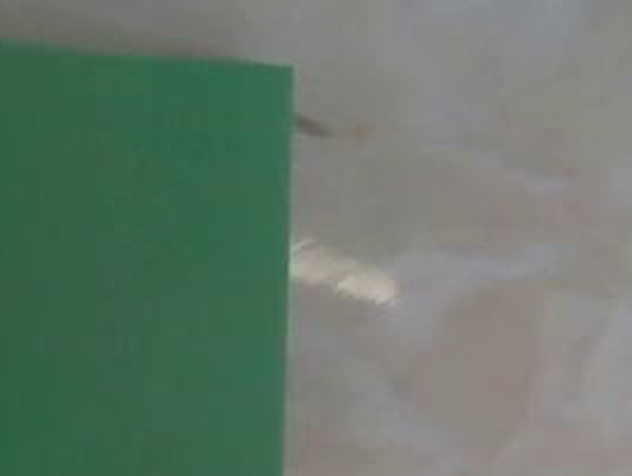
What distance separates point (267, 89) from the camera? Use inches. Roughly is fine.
5
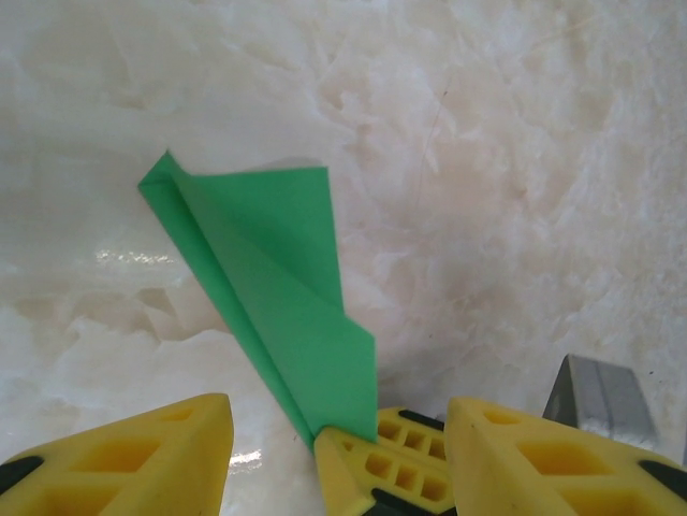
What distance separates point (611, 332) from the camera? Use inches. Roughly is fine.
14
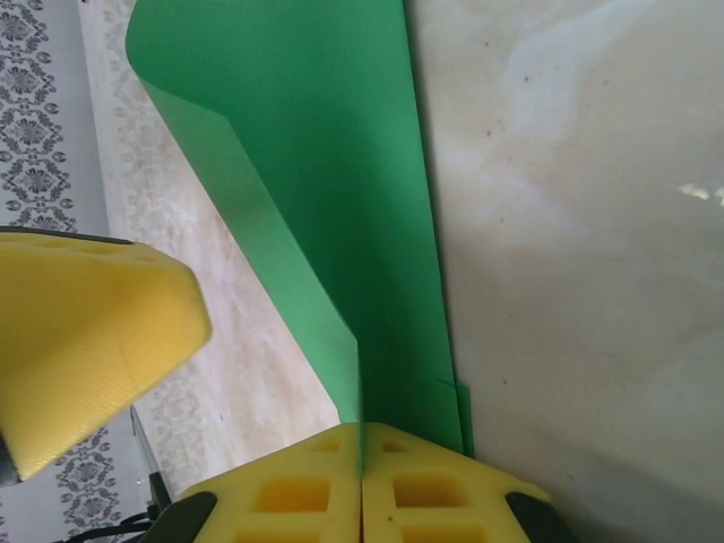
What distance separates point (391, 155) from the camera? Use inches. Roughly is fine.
3
